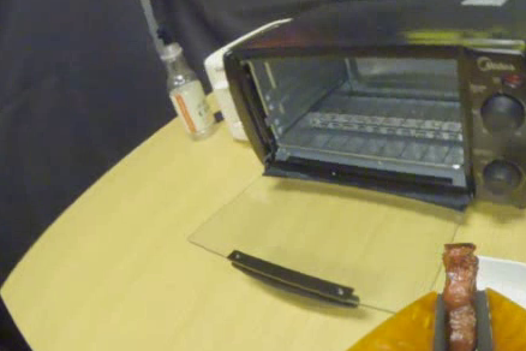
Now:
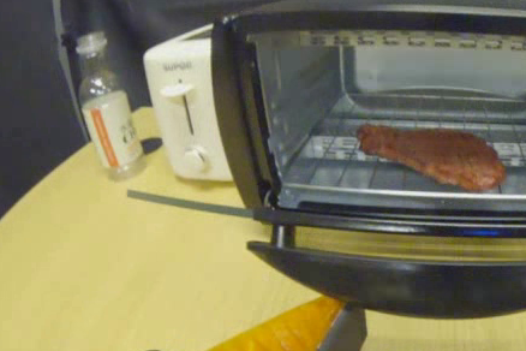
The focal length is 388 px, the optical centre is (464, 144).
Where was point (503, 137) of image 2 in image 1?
[437, 113]
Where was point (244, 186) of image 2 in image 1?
[255, 147]
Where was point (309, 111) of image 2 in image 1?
[305, 95]
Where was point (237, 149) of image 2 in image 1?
[248, 125]
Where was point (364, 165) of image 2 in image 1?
[332, 135]
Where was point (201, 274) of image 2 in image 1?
[229, 199]
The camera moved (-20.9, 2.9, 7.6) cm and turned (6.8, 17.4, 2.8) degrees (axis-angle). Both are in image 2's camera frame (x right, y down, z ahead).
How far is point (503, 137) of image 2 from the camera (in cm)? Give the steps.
Same point in image 1: (437, 113)
Lens distortion: small
With the camera's turn undone = (437, 113) rotated by (-6.8, -17.4, -2.8) degrees = (312, 163)
Parallax in x = 312 - 503 = -191 px
Pixels from centre = 312 - 464 = -152 px
Depth = (focal length * move right - pixels from centre * move ahead) / parallax = (388 * (-20.9) - (-152) * 7.6) / (-191) = (-8109.2 - (-1155.2)) / (-191) = -6954 / (-191) = 36.4 cm
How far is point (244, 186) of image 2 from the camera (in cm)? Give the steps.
Same point in image 1: (255, 147)
Lens distortion: too large to triangulate
Estimated depth ~ 25.0 cm
